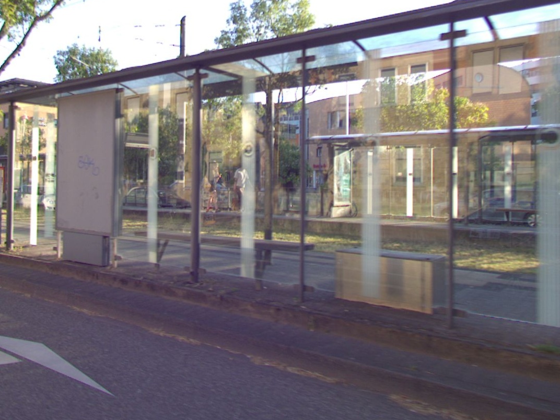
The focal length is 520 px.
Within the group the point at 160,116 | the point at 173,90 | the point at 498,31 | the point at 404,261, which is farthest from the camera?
the point at 404,261

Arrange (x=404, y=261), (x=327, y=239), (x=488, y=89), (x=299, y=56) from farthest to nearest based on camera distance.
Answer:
(x=488, y=89), (x=327, y=239), (x=404, y=261), (x=299, y=56)

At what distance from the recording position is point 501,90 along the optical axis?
6625cm

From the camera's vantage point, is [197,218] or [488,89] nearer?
[197,218]

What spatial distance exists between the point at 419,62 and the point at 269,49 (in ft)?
5.60

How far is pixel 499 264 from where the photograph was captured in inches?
386

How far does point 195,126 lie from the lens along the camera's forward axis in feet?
18.2

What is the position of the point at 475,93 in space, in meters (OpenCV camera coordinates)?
(23.38, -13.78, 65.94)

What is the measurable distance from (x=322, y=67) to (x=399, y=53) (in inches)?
38.6

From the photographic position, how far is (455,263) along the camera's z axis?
9.87 metres

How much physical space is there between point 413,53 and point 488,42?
0.72 meters

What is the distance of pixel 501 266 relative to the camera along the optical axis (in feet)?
31.8

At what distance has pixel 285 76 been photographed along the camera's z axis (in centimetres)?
681

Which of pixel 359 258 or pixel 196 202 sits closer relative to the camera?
pixel 196 202

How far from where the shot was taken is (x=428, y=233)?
1374 cm

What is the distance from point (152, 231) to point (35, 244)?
3.99 m

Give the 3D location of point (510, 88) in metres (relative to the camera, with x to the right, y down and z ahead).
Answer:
(28.86, -15.16, 69.58)

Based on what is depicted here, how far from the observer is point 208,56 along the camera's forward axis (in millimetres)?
5174

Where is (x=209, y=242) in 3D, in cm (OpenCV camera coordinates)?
(-168, 74, 1224)

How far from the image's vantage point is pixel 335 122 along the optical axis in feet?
247

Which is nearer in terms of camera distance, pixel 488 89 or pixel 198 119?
pixel 198 119

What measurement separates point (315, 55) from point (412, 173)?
1286 cm

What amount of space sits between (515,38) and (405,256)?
6039 mm
